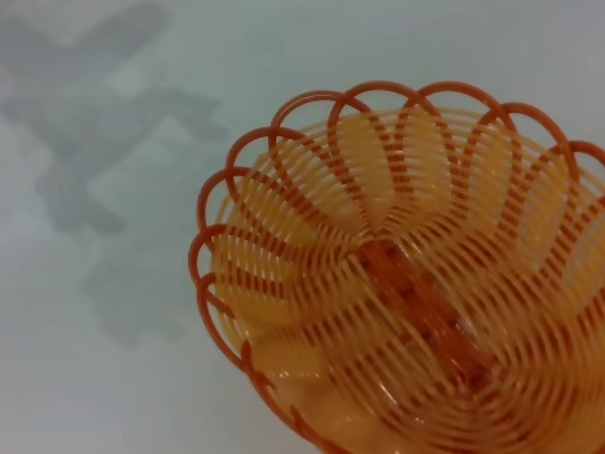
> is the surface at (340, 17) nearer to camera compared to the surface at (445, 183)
no
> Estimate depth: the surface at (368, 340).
29.0 cm
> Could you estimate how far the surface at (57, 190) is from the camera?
42.7 cm
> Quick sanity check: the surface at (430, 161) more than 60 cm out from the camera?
no
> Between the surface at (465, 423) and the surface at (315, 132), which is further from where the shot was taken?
the surface at (315, 132)
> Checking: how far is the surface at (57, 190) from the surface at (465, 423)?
26.4 cm
